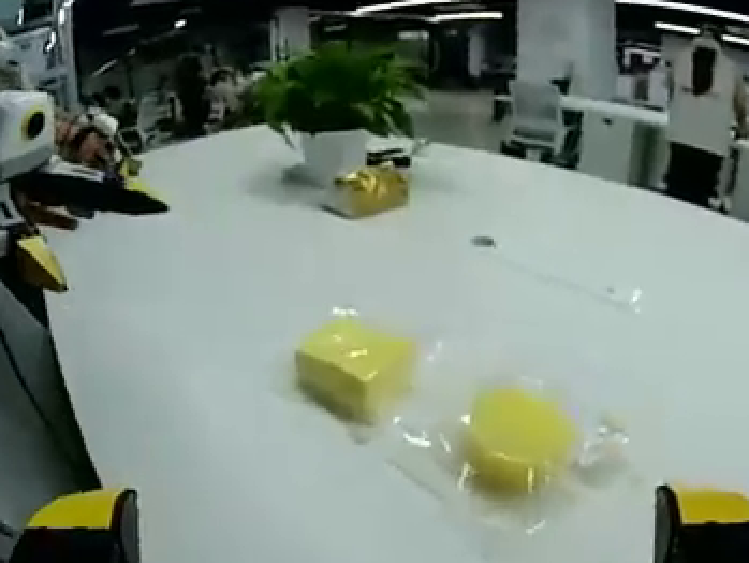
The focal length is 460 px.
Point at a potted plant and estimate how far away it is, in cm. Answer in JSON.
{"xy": [340, 93], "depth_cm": 84.6}
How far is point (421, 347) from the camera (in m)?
0.465
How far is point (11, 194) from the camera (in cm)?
25.6
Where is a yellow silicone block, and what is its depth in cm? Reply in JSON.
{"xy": [355, 368], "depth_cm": 37.1}
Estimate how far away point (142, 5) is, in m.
3.979
